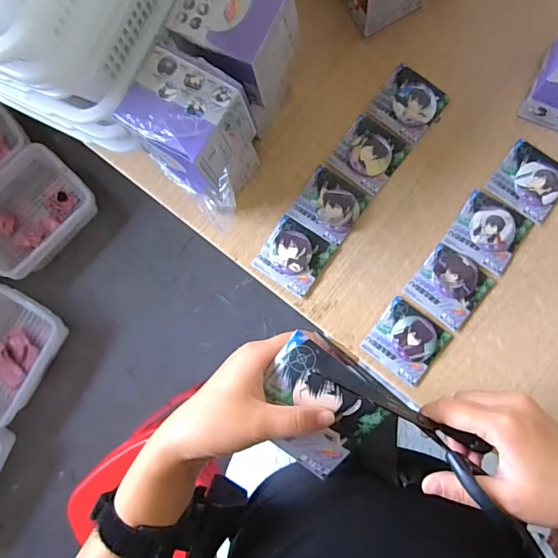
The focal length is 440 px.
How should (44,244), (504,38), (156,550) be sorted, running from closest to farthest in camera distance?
(156,550)
(504,38)
(44,244)

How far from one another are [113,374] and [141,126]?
1097 mm

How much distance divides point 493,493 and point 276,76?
46.2 cm

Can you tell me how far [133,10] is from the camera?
1.521 ft

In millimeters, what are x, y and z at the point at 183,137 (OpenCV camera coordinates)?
(-92, -137, 434)

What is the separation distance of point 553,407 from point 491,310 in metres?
0.136

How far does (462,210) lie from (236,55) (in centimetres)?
33.3

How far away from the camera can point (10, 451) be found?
4.378 feet

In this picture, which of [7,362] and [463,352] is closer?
[463,352]

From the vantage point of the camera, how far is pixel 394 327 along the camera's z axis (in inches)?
21.72

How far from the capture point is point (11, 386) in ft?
4.450

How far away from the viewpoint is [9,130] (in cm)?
141.3

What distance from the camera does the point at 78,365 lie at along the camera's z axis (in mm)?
1371

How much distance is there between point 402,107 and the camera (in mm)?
583

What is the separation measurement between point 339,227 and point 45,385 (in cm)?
116.0

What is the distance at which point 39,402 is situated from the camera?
4.431ft

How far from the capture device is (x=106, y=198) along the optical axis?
1381 mm

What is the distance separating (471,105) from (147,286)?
1.073 meters

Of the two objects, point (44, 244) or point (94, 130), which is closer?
point (94, 130)

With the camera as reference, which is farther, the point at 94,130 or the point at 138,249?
the point at 138,249

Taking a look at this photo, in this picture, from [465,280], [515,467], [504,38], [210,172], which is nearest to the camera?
[515,467]

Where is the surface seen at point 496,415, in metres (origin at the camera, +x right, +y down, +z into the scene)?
(0.139, 0.087, 0.273)

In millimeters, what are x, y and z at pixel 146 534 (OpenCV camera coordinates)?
(-87, 168, 292)
